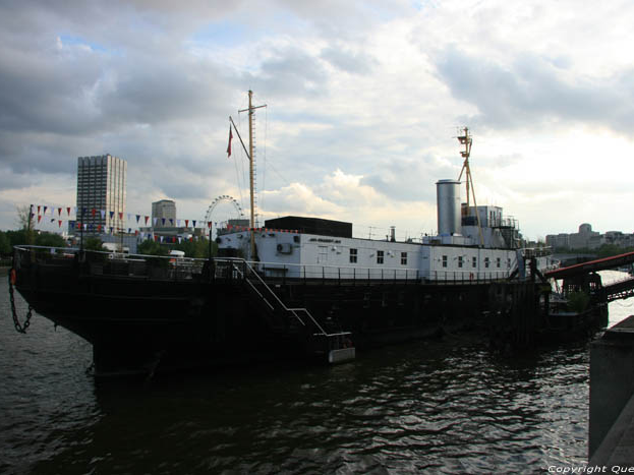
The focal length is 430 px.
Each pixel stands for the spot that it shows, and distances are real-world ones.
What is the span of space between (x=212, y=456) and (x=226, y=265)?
28.2ft

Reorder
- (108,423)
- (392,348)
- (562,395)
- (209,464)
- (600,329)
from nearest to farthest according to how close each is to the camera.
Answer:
(209,464) < (108,423) < (562,395) < (392,348) < (600,329)

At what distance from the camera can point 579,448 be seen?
11891mm

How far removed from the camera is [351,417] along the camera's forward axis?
13620mm

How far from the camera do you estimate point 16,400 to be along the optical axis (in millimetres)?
15124

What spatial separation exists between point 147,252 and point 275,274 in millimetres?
62167

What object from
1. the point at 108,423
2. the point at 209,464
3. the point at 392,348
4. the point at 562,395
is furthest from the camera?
the point at 392,348

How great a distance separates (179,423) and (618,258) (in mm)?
31835

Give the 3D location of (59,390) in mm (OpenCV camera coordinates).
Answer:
(-9886, 5865, 16298)

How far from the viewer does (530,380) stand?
1830 centimetres

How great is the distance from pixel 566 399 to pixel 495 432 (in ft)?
16.7

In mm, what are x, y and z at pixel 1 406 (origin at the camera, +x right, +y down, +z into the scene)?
(-10786, 5779, 14491)

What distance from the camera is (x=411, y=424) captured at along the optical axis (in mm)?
13226

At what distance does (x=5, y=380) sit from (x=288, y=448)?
13414mm

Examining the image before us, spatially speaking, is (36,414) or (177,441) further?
(36,414)

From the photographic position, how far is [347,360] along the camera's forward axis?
20234 mm

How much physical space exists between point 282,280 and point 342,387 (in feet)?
20.1

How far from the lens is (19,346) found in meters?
23.8

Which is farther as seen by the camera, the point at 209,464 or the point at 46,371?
the point at 46,371

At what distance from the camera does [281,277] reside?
70.7 feet

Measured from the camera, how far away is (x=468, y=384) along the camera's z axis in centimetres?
1741

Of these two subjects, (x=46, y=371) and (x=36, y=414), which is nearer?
(x=36, y=414)

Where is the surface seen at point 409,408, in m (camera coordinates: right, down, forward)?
(3.14, 5.81, 14.56)
